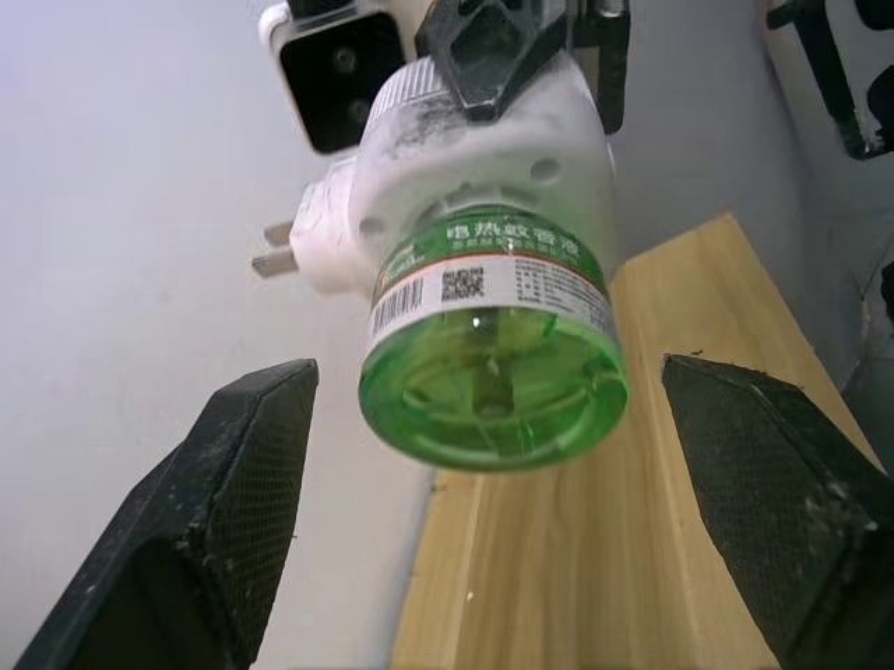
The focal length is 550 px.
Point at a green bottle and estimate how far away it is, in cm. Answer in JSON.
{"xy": [495, 363], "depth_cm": 8.8}
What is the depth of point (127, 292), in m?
0.353
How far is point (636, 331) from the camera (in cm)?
45.9
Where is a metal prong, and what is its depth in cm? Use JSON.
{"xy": [277, 264], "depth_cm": 13.5}
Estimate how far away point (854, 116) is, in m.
0.909
